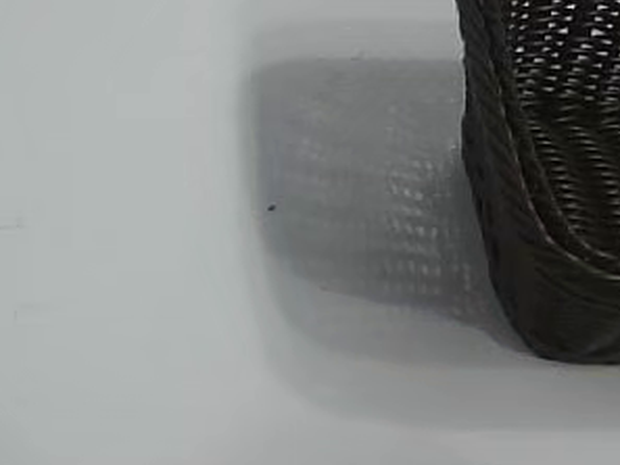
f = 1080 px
Q1. I want to know how far the spot at x=539, y=36 is from the spot at x=312, y=388. Use cm. Answer in a sentence.
A1. The straight-line distance between the spot at x=539, y=36 and the spot at x=312, y=388 is 19.5 centimeters.

Q2. Which is the more faraway one, the spot at x=7, y=213 or the spot at x=585, y=92? Answer in a sentence.
A2. Measured from the camera, the farther of the spot at x=7, y=213 and the spot at x=585, y=92 is the spot at x=585, y=92.

Q3. The spot at x=497, y=192 vs the spot at x=55, y=117, which is nearer the lens? Answer in a sentence.
A3. In this photo, of the spot at x=497, y=192 and the spot at x=55, y=117, the one closer to the camera is the spot at x=497, y=192.

Q4. camera to the spot at x=312, y=388 longer than camera to the spot at x=539, y=36?
A4. nope

Q5. the depth at the spot at x=326, y=280? Use cm. Answer in a sentence.
A5. The scene depth at the spot at x=326, y=280 is 45.3 centimeters.

Q6. Kindly provide the distance between the spot at x=497, y=192 and the spot at x=585, y=92. Use cm. Answer in a sentence.
A6. The 3D distance between the spot at x=497, y=192 and the spot at x=585, y=92 comes to 15.3 centimeters.

Q7. How much distance lies between the spot at x=55, y=117 and the spot at x=7, y=213, point to point? Use cm. Answer in a sentence.
A7. Measured point to point, the spot at x=55, y=117 and the spot at x=7, y=213 are 6.4 centimeters apart.

